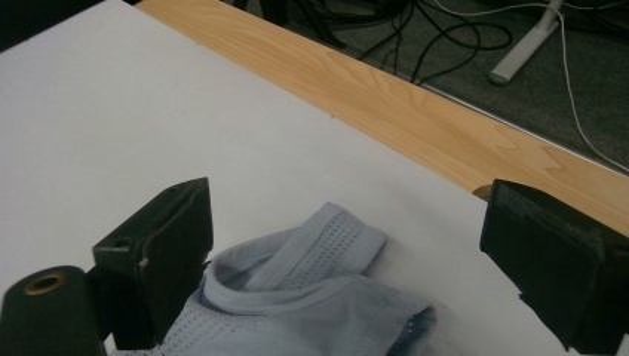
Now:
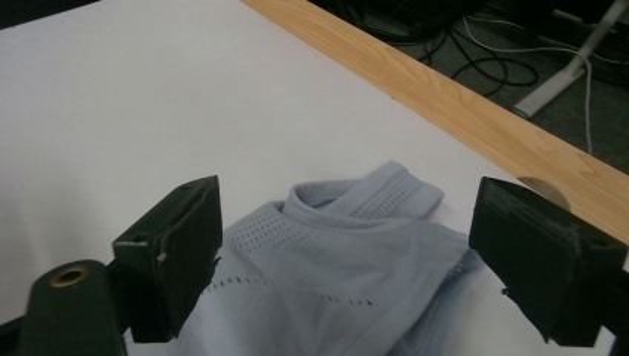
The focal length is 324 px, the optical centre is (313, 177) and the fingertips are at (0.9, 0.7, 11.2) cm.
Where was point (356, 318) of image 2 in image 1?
out of view
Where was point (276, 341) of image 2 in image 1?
out of view
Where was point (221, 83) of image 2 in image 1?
[145, 129]
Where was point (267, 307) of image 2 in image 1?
out of view
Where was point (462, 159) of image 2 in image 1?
[411, 183]
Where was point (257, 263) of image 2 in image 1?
out of view
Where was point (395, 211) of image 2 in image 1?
[333, 267]
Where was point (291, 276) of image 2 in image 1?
out of view
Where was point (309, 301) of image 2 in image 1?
out of view
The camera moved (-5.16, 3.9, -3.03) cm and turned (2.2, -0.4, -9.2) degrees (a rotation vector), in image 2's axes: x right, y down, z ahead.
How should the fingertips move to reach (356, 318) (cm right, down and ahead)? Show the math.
Same point in image 1: out of view, so can't triangulate
Estimated depth ≈ 17.9 cm
Right of the camera = (x - centre x) × depth / focal length = (356 - 313) × 17.9 / 324 = 2.4 cm
Down from the camera = (y - centre y) × depth / focal length = (318 - 177) × 17.9 / 324 = 7.8 cm
Offset = (right, down, depth) - fingertips = (2.4, 7.8, 17.9) - (0.9, 0.7, 11.2) = (1.5, 7.1, 6.7) cm
Would closing now pinch that exact spot? no
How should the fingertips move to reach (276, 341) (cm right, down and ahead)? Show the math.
Same point in image 1: out of view, so can't triangulate
Estimated depth ≈ 17.4 cm
Right of the camera = (x - centre x) × depth / focal length = (276 - 313) × 17.4 / 324 = -2.0 cm
Down from the camera = (y - centre y) × depth / focal length = (341 - 177) × 17.4 / 324 = 8.8 cm
Offset = (right, down, depth) - fingertips = (-2.0, 8.8, 17.4) - (0.9, 0.7, 11.2) = (-2.9, 8.1, 6.2) cm
Would closing now pinch that exact spot? no
